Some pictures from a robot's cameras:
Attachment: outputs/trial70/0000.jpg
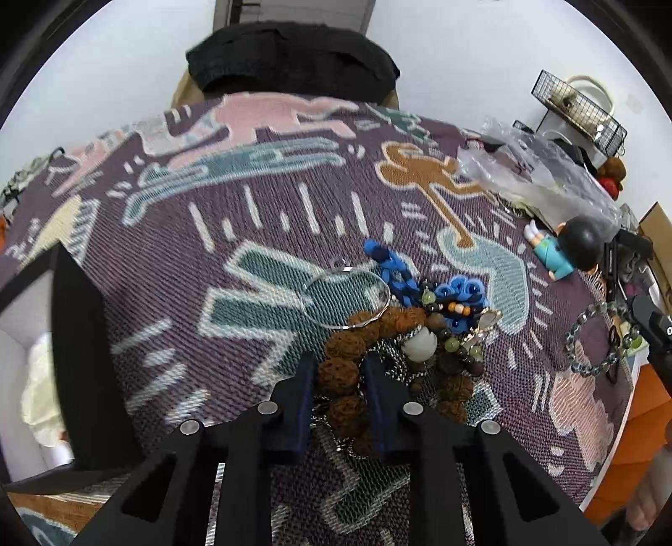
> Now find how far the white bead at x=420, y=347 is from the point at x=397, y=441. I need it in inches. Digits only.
2.6
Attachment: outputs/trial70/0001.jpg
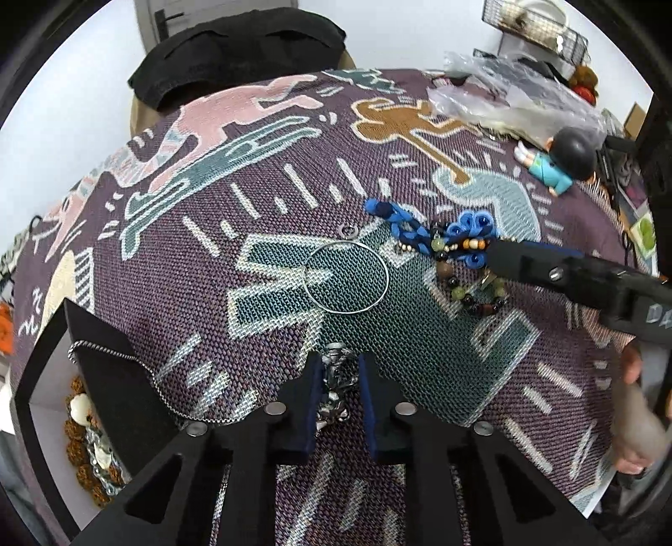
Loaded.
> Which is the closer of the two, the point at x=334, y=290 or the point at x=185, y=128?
point at x=334, y=290
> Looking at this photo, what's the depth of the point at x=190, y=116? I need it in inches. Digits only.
9.3
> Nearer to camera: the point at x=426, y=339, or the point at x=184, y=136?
point at x=426, y=339
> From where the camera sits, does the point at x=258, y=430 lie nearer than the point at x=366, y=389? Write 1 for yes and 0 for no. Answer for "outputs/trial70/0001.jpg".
1
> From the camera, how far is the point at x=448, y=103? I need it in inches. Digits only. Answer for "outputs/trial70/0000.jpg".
30.3
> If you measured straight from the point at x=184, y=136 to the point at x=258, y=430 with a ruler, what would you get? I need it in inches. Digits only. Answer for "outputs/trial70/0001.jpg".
13.2
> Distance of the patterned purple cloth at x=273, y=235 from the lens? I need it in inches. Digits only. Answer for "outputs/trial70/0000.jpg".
6.9
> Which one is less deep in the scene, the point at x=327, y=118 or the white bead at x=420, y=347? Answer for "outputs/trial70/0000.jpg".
white bead at x=420, y=347
